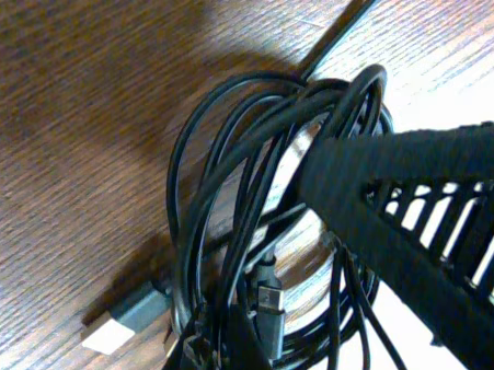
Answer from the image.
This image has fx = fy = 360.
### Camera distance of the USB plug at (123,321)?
0.112 m, roughly.

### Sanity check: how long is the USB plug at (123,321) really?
It's about 0.029 m long.

